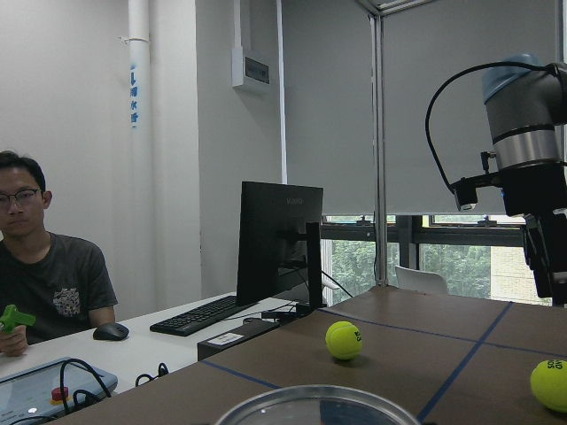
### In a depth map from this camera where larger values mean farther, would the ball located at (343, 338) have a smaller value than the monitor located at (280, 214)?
Yes

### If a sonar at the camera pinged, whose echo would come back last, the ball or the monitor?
The monitor

